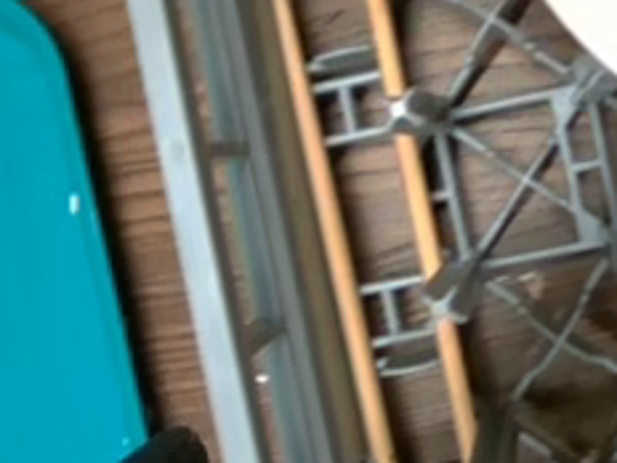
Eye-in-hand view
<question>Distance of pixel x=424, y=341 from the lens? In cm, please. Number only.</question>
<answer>30.4</answer>
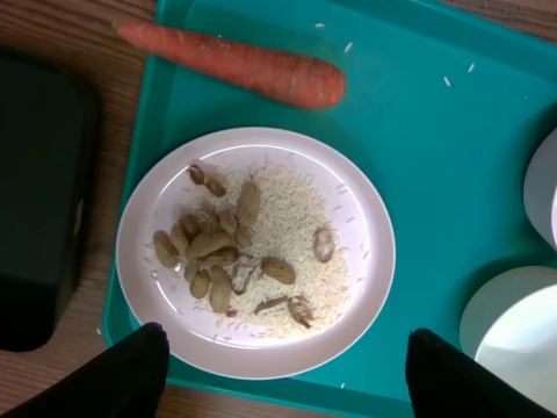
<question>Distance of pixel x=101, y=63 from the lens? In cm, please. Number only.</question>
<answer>23.3</answer>
